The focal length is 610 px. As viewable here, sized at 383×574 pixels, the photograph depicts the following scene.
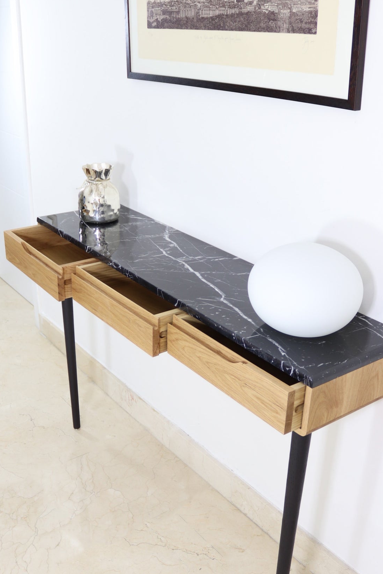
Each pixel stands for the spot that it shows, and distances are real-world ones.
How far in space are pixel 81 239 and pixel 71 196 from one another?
2.22 ft

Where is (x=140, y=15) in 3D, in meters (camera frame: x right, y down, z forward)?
(-0.16, -0.83, 1.87)

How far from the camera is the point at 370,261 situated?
1384 millimetres

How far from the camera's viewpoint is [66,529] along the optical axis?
186 centimetres

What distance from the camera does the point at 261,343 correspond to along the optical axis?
128 cm

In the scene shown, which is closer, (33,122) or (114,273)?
(114,273)

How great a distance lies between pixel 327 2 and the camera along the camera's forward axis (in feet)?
4.26

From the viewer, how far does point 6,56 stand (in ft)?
9.72

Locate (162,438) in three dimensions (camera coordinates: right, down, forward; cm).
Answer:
(-11, 57, 226)

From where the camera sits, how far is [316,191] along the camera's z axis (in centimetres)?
147

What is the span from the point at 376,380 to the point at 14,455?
142cm

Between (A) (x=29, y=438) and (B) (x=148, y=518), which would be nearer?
(B) (x=148, y=518)

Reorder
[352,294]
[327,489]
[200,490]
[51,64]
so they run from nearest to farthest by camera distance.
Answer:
[352,294], [327,489], [200,490], [51,64]

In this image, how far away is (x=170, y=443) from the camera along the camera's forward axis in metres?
2.22

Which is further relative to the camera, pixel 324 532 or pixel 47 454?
pixel 47 454

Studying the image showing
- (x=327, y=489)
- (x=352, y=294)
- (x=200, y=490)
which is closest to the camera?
(x=352, y=294)

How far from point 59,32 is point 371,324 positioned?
66.4 inches

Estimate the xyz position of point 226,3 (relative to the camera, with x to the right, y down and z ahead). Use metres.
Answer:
(0.09, -0.71, 1.54)

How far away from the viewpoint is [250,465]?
189cm

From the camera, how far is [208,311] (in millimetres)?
1413

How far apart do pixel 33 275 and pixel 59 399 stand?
75 cm

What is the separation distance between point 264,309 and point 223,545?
35.8 inches

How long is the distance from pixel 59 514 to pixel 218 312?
0.97 metres
